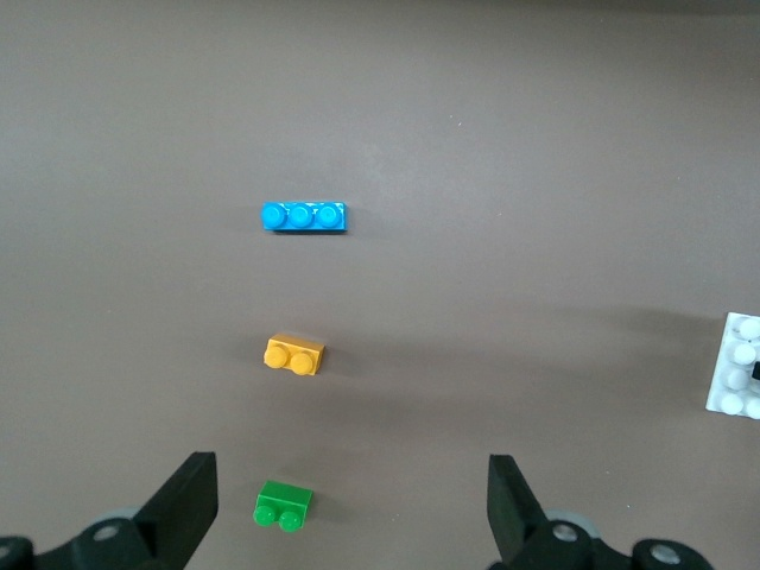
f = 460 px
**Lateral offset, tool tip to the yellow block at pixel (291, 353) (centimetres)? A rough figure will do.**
Left: 10 centimetres.

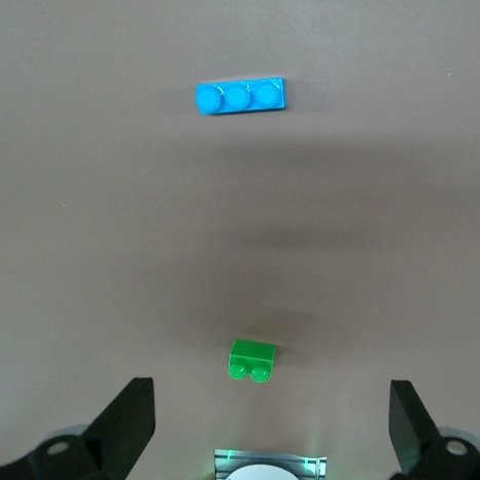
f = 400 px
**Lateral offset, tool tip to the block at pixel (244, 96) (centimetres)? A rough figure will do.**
Left: 5 centimetres.

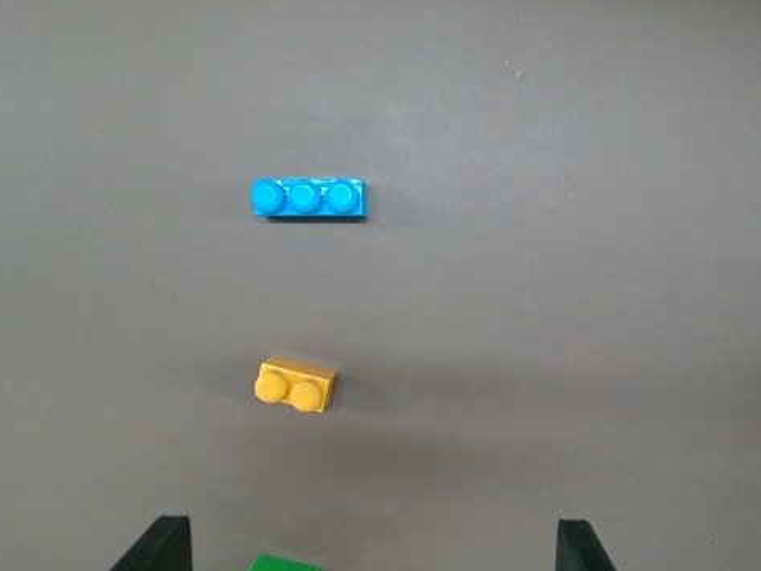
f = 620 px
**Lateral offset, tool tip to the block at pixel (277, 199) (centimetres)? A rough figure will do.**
Left: 11 centimetres.

